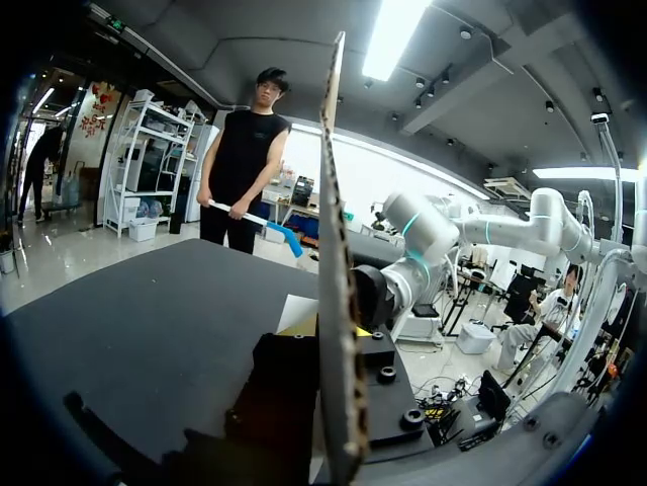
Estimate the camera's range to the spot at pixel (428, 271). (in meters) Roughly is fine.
about 0.42 meters
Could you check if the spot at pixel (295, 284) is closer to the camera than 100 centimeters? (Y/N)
Y
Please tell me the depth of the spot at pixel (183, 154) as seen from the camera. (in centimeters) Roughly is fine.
about 277 centimeters
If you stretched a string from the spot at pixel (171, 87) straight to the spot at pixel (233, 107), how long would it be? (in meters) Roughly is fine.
about 1.68 meters
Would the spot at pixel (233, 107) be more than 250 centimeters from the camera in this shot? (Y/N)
Y
